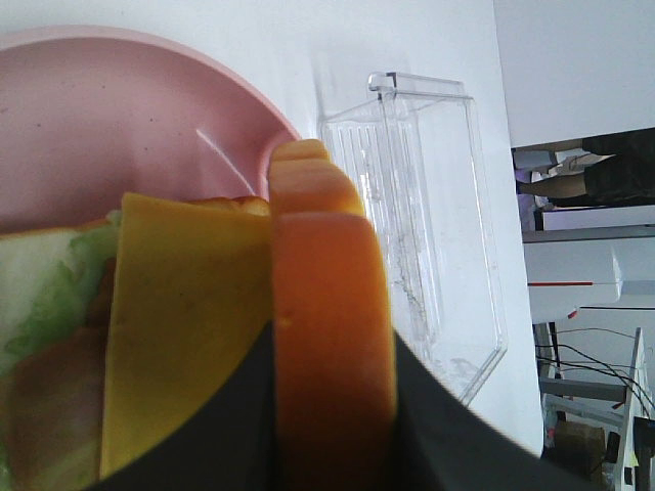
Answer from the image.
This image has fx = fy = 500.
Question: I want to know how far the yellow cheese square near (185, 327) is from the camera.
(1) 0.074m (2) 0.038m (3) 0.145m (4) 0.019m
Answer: 3

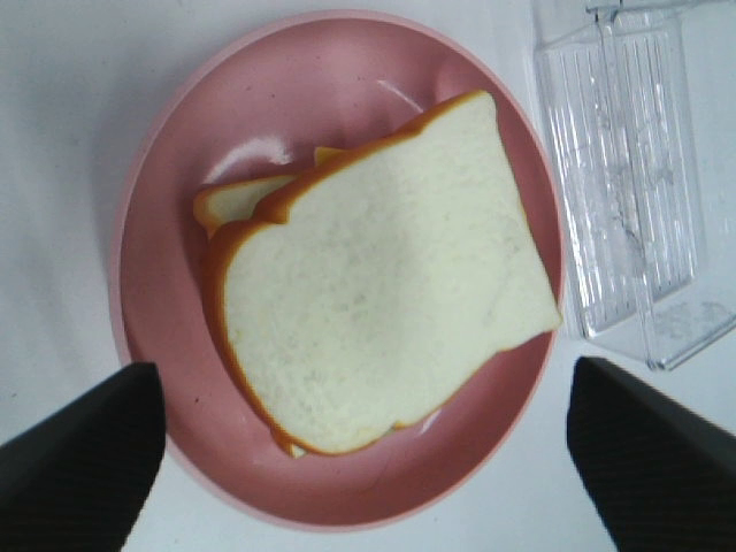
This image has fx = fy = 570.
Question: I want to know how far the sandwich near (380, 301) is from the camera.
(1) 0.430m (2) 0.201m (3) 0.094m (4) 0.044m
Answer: 2

